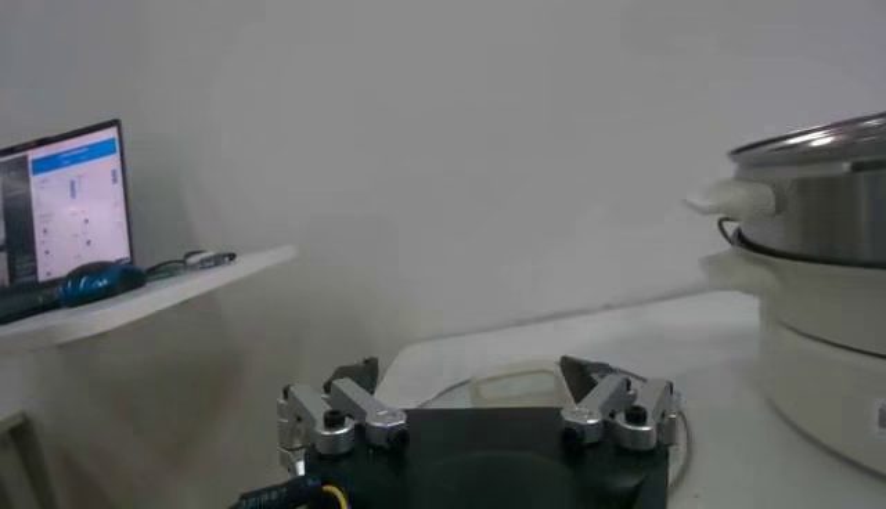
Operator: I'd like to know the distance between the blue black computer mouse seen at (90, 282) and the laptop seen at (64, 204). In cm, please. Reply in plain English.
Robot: Straight-line distance, the blue black computer mouse seen at (90, 282) to the laptop seen at (64, 204): 39.6 centimetres.
